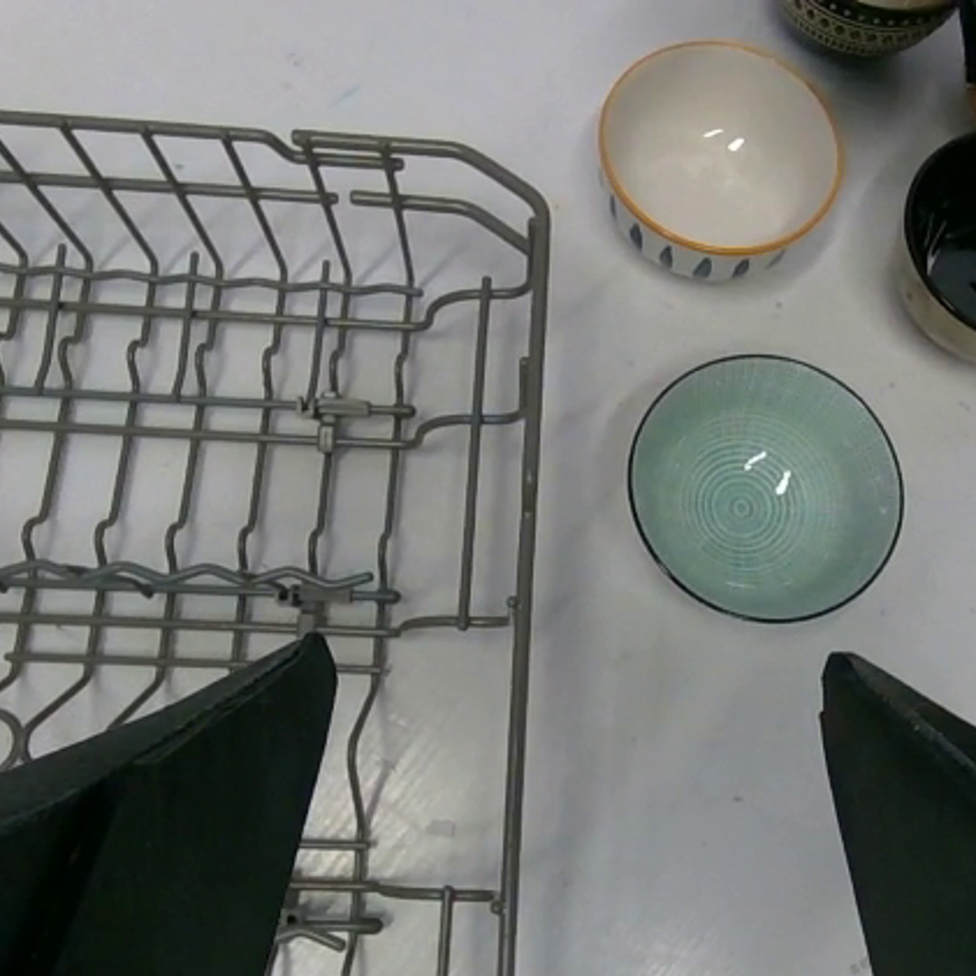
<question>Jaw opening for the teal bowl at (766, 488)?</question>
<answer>4.4 inches</answer>
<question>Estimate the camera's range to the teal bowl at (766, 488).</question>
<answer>16.0 inches</answer>
